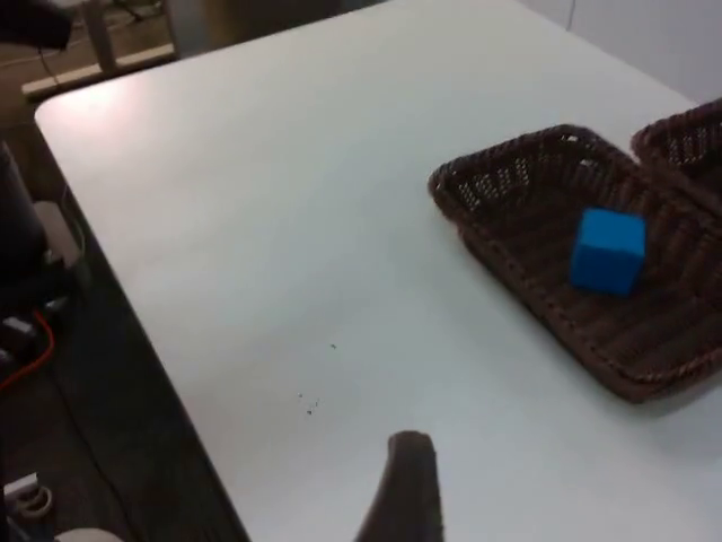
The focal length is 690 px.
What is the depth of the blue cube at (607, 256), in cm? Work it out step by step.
Real size ≈ 6.9 cm
Edges: (601, 292), (616, 213)
Size in the image = √((616 − 601)² + (292 − 213)²) = 80 px
Distance from the camera = focal length × real size / size in the image = 690 × 6.9 / 80 = 59.5 cm
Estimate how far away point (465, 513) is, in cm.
48.2
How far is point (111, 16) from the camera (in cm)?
243.1
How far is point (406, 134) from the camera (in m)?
0.80
